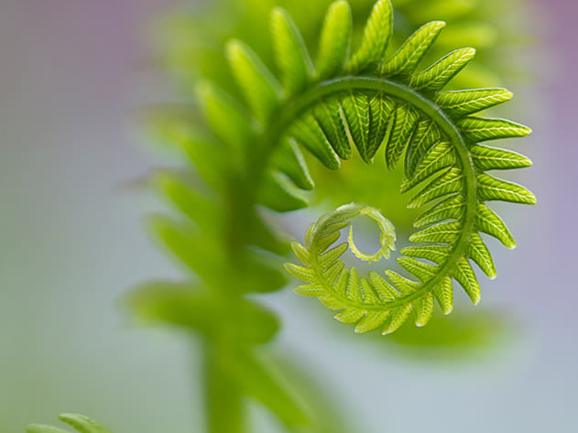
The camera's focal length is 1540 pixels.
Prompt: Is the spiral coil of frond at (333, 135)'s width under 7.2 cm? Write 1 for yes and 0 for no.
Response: 1

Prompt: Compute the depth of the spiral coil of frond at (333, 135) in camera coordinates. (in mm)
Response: about 175 mm

